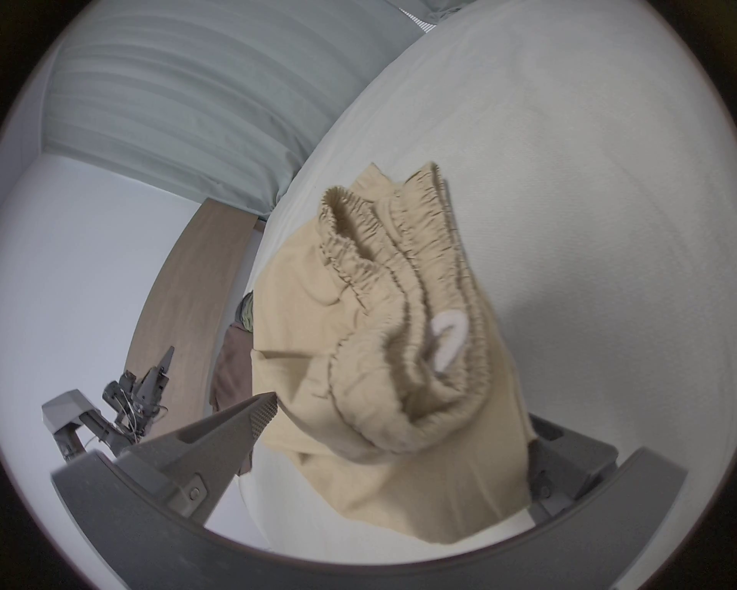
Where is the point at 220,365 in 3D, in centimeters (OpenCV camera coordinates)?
(-38.0, 17.9, 42.7)

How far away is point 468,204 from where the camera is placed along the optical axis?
0.347ft

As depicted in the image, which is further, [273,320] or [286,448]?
[273,320]

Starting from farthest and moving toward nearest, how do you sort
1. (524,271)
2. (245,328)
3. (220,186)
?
(220,186) → (245,328) → (524,271)

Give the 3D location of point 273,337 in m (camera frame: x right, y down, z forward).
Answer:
(-0.089, 0.039, 0.175)

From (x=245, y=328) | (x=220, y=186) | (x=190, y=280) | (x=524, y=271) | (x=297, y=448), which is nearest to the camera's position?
(x=524, y=271)

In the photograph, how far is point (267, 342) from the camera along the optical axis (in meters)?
0.182

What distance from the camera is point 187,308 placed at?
74.7cm

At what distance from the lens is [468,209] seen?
0.105 metres

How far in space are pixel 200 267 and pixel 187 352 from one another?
1.471 ft

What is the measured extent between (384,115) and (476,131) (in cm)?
26.1

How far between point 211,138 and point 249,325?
1157 mm

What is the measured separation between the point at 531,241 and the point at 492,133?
0.090 m

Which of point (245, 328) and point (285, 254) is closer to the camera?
point (285, 254)

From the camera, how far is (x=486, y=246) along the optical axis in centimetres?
9.2

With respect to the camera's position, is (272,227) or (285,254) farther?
(272,227)

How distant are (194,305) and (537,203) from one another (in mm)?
1164

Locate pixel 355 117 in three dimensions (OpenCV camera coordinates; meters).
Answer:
(-0.035, -0.505, 0.447)

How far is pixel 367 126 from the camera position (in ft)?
1.032

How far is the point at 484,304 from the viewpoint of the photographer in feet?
0.272

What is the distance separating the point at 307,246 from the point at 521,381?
161mm

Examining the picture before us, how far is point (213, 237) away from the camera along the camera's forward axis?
96.9cm

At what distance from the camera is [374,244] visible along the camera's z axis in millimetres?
109
